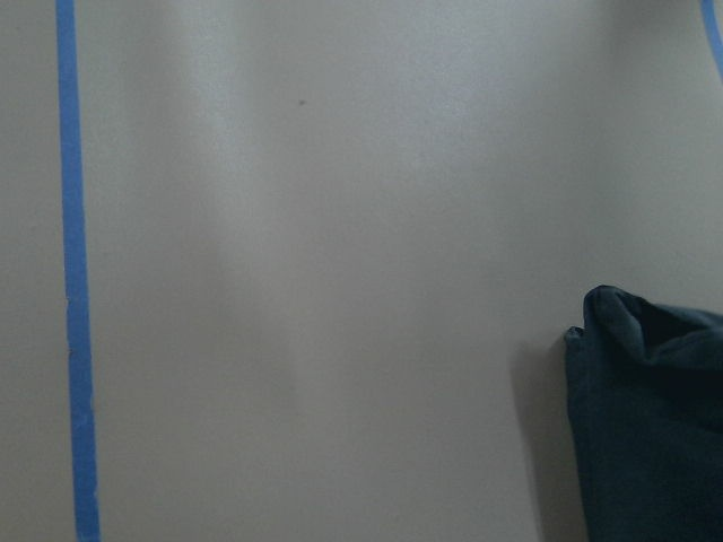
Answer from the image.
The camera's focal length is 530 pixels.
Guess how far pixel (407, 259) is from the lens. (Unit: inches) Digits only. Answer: 11.2
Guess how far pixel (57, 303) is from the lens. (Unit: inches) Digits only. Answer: 10.0
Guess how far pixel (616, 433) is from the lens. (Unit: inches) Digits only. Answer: 10.5
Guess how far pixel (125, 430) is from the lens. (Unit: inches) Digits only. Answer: 9.6
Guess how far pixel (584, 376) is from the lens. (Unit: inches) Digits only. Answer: 11.0
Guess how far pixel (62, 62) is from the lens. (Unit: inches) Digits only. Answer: 11.2
